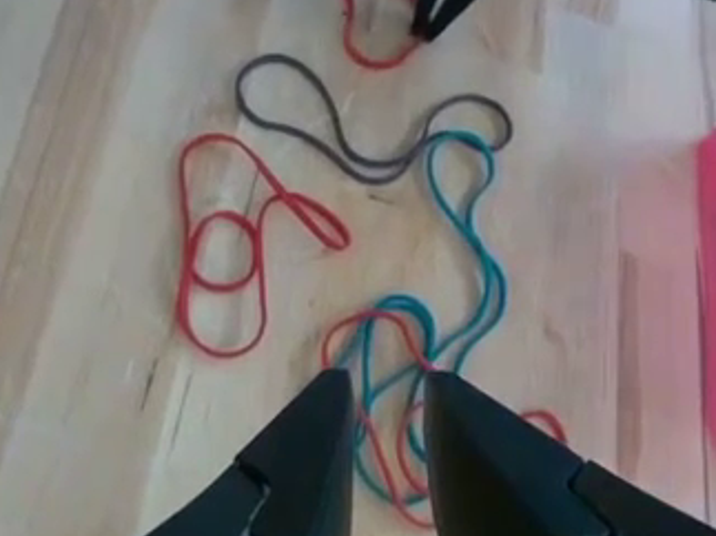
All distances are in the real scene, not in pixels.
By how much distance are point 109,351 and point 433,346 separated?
4.68 inches

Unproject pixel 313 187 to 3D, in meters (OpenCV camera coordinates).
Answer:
(-0.018, -0.032, 0.285)

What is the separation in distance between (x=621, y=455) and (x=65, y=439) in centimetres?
21.1

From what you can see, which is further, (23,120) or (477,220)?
(477,220)

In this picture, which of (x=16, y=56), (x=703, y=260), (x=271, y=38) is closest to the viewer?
(x=16, y=56)

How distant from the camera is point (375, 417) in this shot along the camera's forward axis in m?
0.261

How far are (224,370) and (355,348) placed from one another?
49 mm

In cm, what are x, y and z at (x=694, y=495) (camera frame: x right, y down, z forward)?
(13.8, 9.4, 29.8)

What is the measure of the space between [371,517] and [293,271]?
0.092 metres

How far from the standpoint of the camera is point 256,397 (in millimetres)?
248

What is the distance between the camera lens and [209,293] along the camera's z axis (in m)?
0.255

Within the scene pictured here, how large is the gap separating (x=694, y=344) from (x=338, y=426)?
286 millimetres

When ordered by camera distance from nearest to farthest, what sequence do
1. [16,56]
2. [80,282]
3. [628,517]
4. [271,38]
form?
[628,517] < [80,282] < [16,56] < [271,38]

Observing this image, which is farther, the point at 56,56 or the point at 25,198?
the point at 56,56

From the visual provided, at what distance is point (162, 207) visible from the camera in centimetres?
26.1

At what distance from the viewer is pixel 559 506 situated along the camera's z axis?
6.7cm

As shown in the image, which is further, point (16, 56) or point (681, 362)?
point (681, 362)

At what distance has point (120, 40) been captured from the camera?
27.8 centimetres

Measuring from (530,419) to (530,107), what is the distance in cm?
14.6

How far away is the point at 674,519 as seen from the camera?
0.066m

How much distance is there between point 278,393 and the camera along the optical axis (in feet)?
0.826

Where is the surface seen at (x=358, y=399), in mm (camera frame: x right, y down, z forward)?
(0, 48, 261)

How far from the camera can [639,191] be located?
0.346 meters
